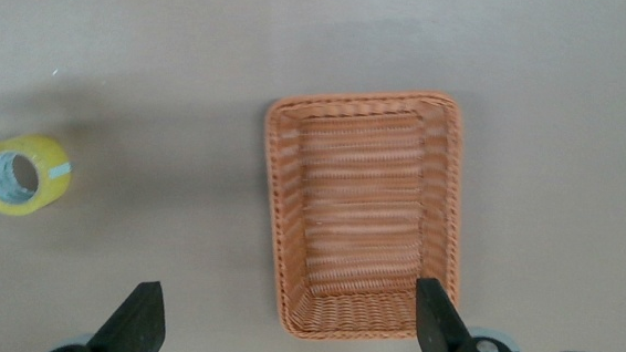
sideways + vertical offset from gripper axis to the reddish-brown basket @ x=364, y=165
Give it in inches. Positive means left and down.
(-3.1, 1.6)
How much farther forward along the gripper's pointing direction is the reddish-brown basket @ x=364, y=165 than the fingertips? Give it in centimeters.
43.9
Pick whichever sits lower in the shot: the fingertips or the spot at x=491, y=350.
the spot at x=491, y=350
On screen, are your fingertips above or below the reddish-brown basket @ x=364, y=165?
below
